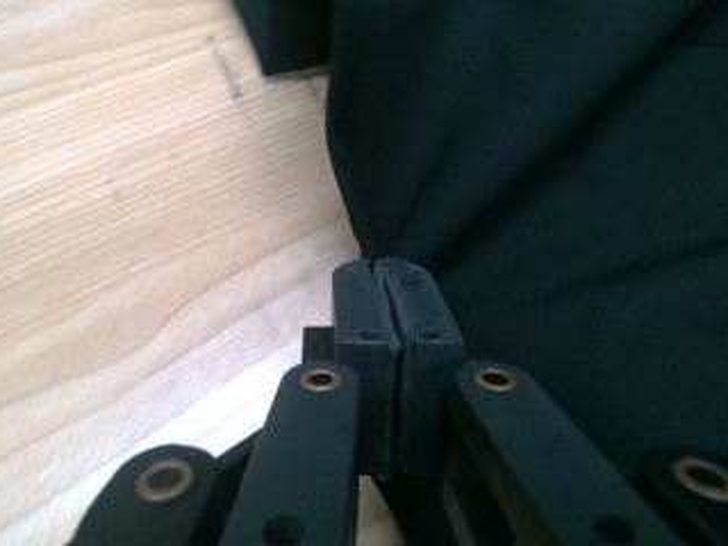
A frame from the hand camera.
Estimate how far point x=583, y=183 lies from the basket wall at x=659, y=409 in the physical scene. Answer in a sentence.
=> No basket wall in view, so I can't say.
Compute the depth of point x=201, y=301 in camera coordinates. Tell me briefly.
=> About 4.7 inches.
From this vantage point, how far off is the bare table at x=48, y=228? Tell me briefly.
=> Around 5.0 inches.
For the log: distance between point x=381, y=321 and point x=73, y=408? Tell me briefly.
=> Around 3.1 inches.
